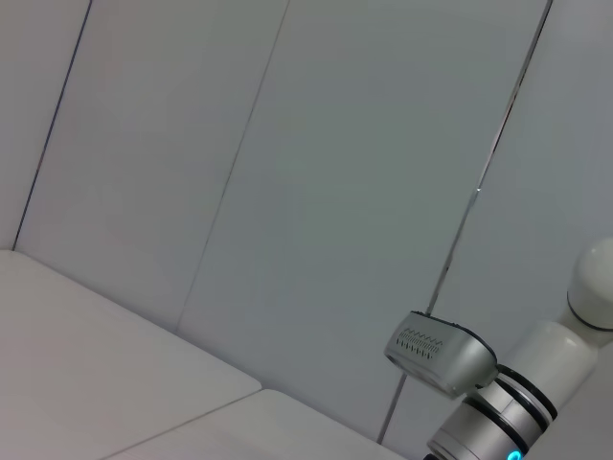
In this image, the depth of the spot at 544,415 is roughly 438 mm.
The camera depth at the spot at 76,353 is 788 mm.
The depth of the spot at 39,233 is 1111 mm.
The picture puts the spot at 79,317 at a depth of 915 mm.
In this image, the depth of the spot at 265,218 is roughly 941 mm.
